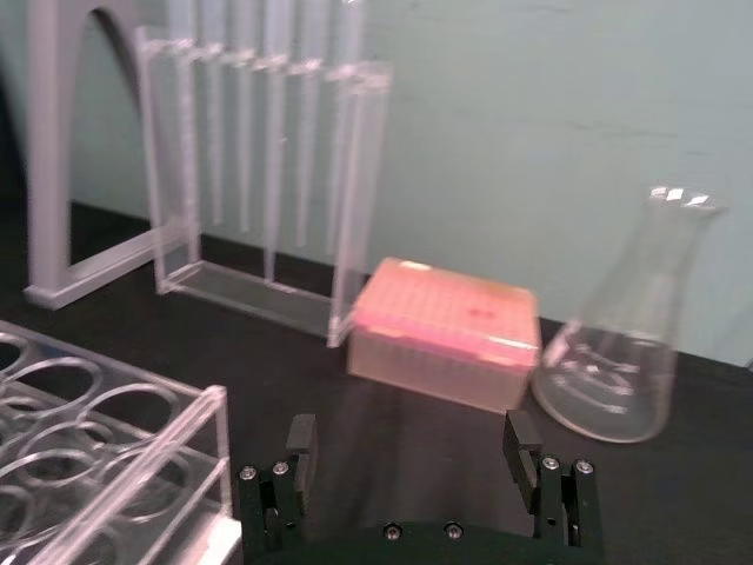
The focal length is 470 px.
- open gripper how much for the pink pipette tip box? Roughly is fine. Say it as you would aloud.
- One hundred sixteen millimetres
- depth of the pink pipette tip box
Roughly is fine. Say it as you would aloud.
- Two hundred eighty-eight millimetres
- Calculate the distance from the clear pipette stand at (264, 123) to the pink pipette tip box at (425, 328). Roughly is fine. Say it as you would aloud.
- Five hundred fifty-five millimetres
